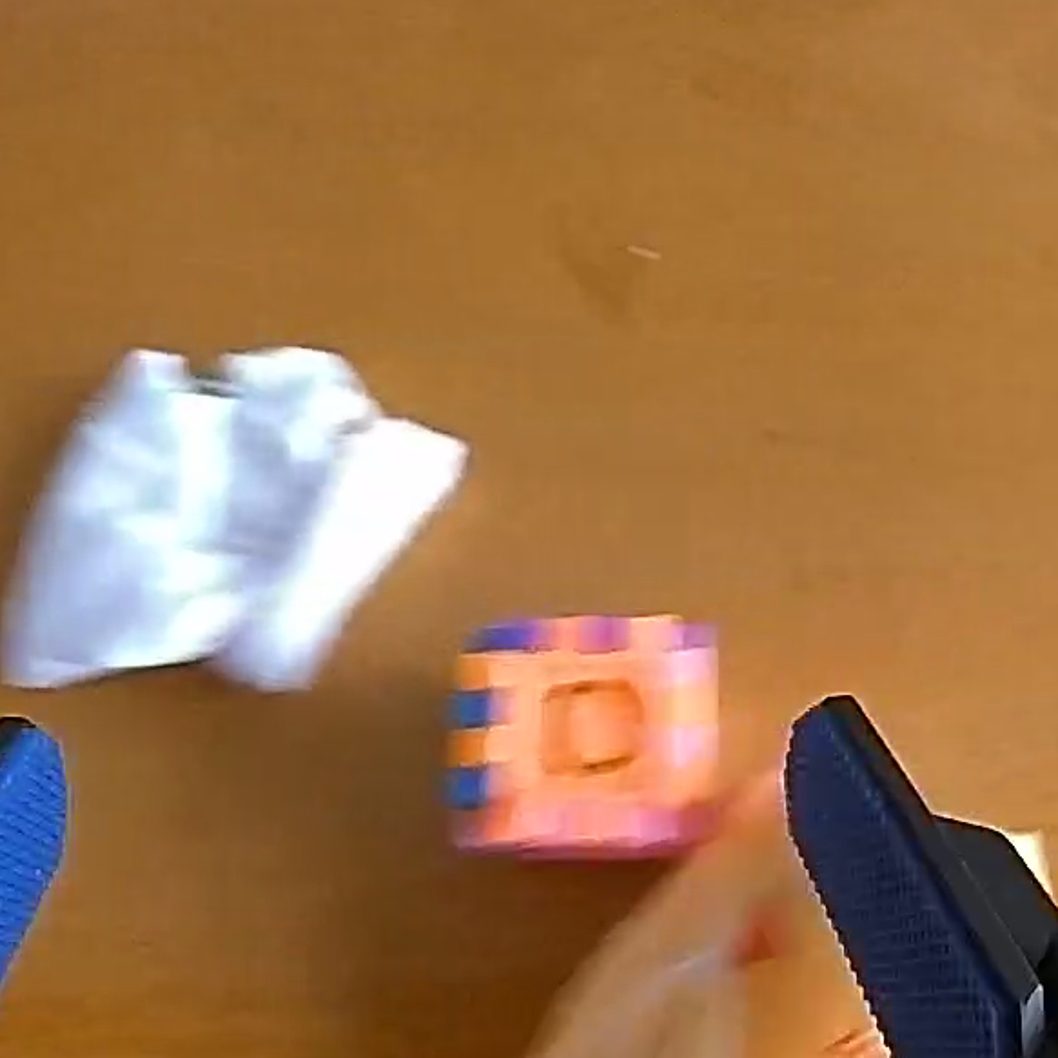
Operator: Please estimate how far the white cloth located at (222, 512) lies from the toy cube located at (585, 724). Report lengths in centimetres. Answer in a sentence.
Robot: The distance of the white cloth located at (222, 512) from the toy cube located at (585, 724) is about 9.5 centimeters.
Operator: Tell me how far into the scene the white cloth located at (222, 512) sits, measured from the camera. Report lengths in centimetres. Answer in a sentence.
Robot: In camera coordinates, the white cloth located at (222, 512) has a depth of 23.8 centimeters.
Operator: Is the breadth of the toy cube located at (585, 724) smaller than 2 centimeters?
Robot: Nope.
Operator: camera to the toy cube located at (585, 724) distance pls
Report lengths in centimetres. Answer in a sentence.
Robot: The image puts the toy cube located at (585, 724) at a depth of 18.3 centimeters.
